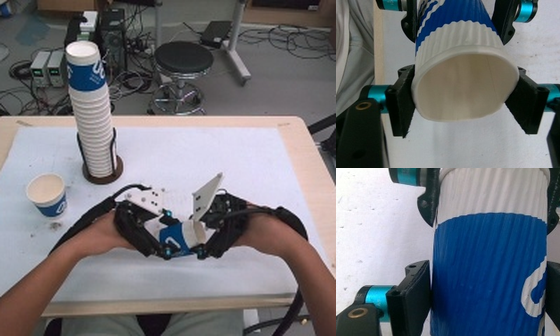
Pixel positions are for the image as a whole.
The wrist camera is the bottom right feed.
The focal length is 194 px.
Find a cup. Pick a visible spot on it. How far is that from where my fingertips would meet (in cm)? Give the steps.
Where the fingertips would meet: pixel (485, 285), depth ≈ 11.4 cm
Cup: pixel (489, 282), depth ≈ 6.9 cm
Forward = object depth − fingertip depth = 6.9 − 11.4 = -4.5 cm
Right of the fingertips ≈ -0.2 cm
Down from the fingertips ≈ -0.4 cm
Total distance = √(forward² + right² + down²) = √((-4.5)² + (-0.2)² + (-0.4)²) = 4.5 cm
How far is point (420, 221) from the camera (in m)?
0.240
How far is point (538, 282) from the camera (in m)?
0.074
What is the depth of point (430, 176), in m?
0.085
